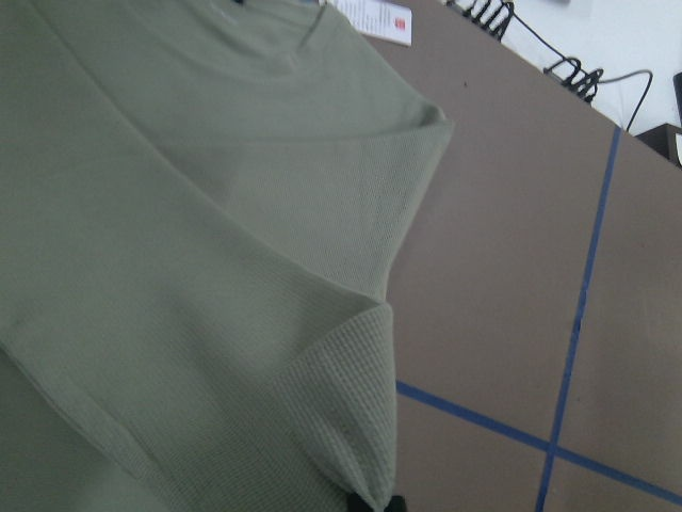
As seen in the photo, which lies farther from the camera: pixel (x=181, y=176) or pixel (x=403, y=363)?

pixel (x=403, y=363)

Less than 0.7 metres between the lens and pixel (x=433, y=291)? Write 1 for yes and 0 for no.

1

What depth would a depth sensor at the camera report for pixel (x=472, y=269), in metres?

0.452

